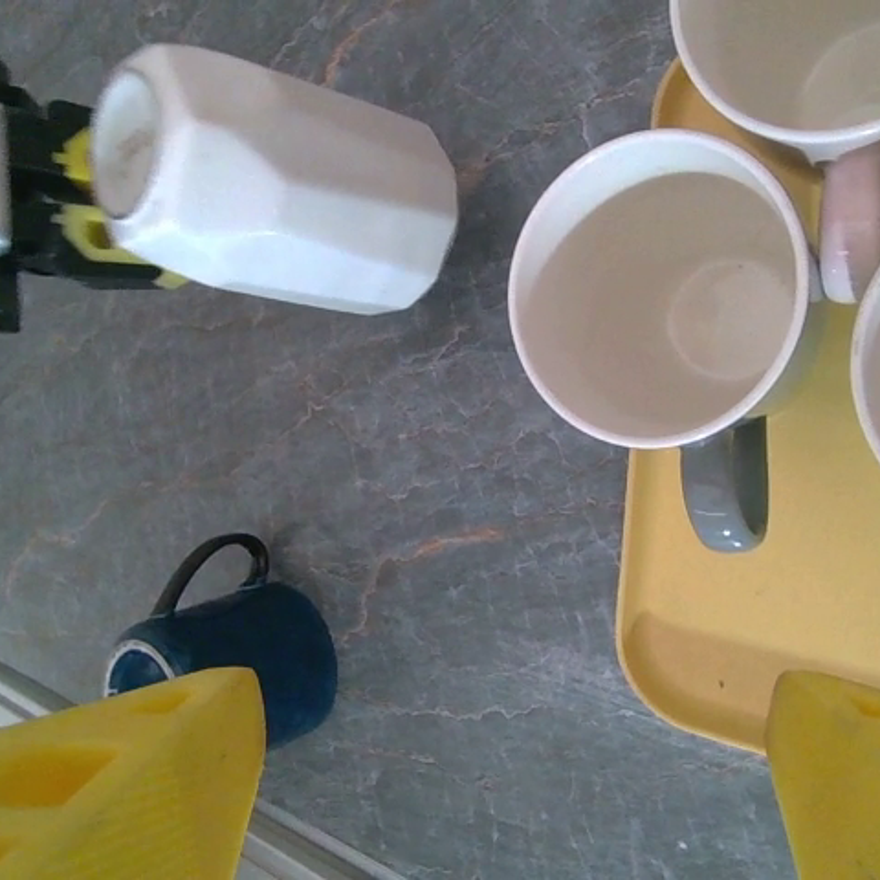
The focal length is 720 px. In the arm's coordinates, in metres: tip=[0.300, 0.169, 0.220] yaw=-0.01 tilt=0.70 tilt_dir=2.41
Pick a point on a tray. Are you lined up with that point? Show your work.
Tray: pixel (860, 591)
Going straight down, the gripper lands at: (811, 523)
Error right in the image ≈ 0.017 m
Error up in the image ≈ -0.023 m
Image right, in the arm's axes = (cos(yaw), sin(yaw)) = (cos(-0.01), sin(-0.01)) = (1.000, -0.010)
Image up, in the arm's axes = (-sin(yaw), cos(yaw)) = (0.010, 1.000)
Move = error right · image right + error up · image up = 0.017 · (1.000, -0.010) + (-0.023) · (0.010, 1.000) = (0.017, -0.023) m
New position = tip + move = (0.300, 0.169) + (0.017, -0.023) = (0.317, 0.146) m
Length of the move = √(0.017² + (-0.023)²) = 0.029 m
Lined up (within 0.02 m)? 0.029 ≥ 0.02, so no
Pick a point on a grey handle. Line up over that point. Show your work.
Grey handle: pixel (725, 468)
Going straight down, the gripper lands at: (811, 523)
Error right in the image ≈ -0.006 m
Error up in the image ≈ 0.025 m
Image right, in the arm's axes = (cos(yaw), sin(yaw)) = (cos(-0.01), sin(-0.01)) = (1.000, -0.010)
Image up, in the arm's axes = (-sin(yaw), cos(yaw)) = (0.010, 1.000)
Move = error right · image right + error up · image up = -0.006 · (1.000, -0.010) + 0.025 · (0.010, 1.000) = (-0.006, 0.025) m
New position = tip + move = (0.300, 0.169) + (-0.006, 0.025) = (0.294, 0.194) m
Length of the move = √((-0.006)² + 0.025²) = 0.026 m
Lined up before moving (within 0.02 m)? 0.026 ≥ 0.02, so no
